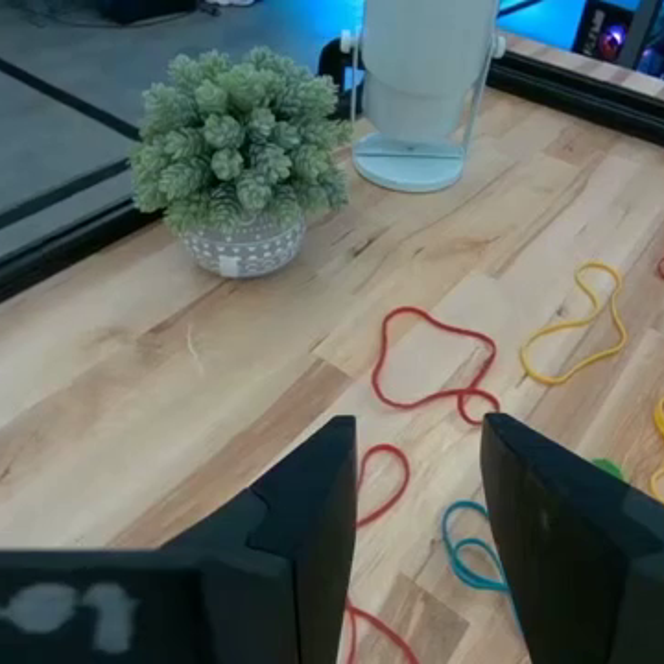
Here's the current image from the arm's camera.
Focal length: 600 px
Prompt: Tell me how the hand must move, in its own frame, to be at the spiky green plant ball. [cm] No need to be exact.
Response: left by 9 centimetres, up by 5 centimetres and forward by 28 centimetres

